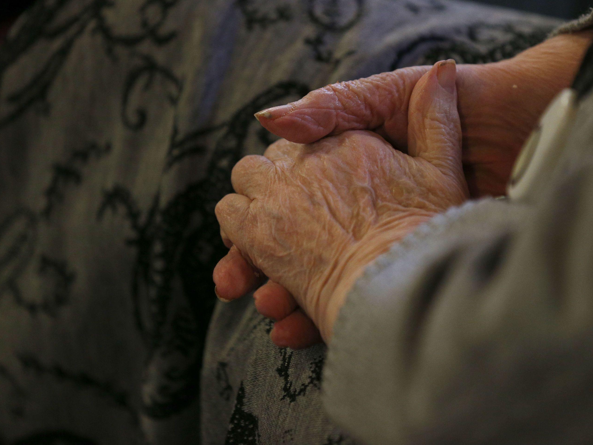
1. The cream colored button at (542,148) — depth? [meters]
0.253 metres
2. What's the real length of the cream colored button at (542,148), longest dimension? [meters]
0.050 metres
